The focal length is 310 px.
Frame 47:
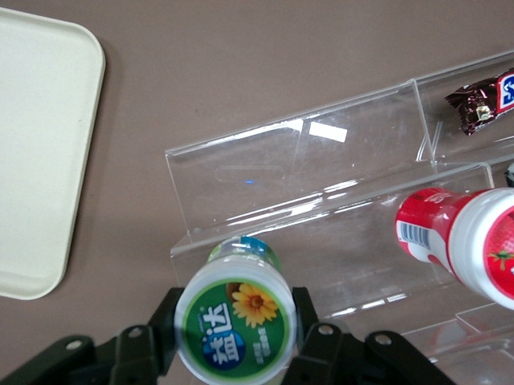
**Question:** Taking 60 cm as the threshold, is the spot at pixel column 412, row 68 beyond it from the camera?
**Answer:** No.

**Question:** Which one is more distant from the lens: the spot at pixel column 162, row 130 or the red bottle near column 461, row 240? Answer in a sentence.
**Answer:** I think the spot at pixel column 162, row 130.

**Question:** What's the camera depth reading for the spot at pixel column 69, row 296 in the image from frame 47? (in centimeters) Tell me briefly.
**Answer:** Approximately 30.2 cm.

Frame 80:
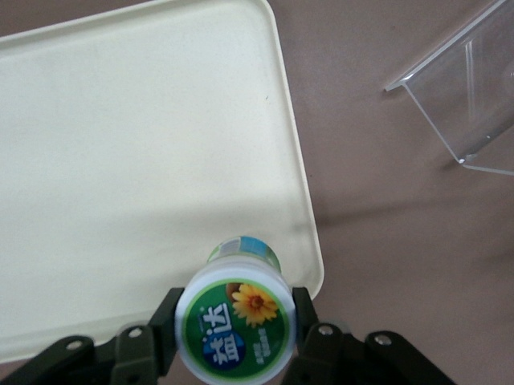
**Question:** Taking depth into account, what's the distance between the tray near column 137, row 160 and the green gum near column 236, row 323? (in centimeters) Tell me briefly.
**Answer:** About 18.0 cm.

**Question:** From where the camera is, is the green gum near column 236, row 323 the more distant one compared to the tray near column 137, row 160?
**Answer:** No.

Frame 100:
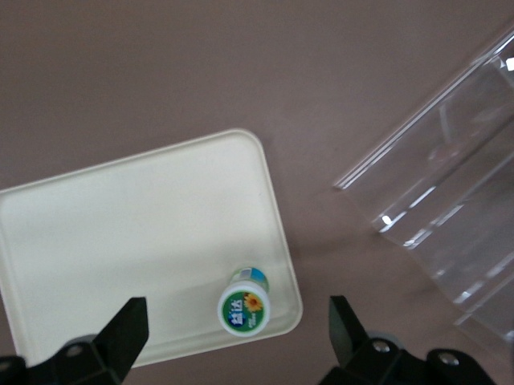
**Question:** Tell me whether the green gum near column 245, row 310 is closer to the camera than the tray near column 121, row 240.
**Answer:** Yes.

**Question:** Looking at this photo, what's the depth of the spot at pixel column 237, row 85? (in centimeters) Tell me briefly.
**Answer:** Approximately 39.7 cm.

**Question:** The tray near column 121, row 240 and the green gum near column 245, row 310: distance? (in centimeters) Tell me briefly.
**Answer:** Just about 19.8 cm.

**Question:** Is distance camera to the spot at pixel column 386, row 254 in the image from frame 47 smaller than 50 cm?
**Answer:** Yes.

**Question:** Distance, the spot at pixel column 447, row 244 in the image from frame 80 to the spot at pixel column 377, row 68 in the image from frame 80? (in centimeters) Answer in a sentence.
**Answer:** It comes to 16.1 cm.

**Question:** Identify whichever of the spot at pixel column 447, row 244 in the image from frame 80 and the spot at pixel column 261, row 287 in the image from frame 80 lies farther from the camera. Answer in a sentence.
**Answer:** It would be the spot at pixel column 447, row 244 in the image from frame 80.

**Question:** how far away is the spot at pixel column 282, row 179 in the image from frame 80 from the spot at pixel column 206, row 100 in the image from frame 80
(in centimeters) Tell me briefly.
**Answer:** Approximately 9.1 cm.

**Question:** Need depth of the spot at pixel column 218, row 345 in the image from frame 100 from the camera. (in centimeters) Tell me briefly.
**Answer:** Roughly 40.3 cm from the viewpoint.

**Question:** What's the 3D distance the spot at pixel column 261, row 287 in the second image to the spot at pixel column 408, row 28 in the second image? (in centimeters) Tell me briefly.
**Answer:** Around 23.4 cm, point to point.

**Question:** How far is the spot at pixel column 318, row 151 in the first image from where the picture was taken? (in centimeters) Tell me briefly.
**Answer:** Maybe 30.1 cm.

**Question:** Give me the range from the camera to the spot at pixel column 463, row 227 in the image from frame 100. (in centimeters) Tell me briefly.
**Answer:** Estimated at 38.7 cm.

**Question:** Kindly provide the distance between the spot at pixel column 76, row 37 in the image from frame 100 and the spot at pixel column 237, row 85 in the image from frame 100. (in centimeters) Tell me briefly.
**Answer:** 22.5 cm or so.

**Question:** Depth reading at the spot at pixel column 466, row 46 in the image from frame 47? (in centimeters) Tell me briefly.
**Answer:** Close to 30.0 cm.

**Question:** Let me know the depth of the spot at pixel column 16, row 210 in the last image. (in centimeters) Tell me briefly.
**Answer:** Somewhere near 41.2 cm.

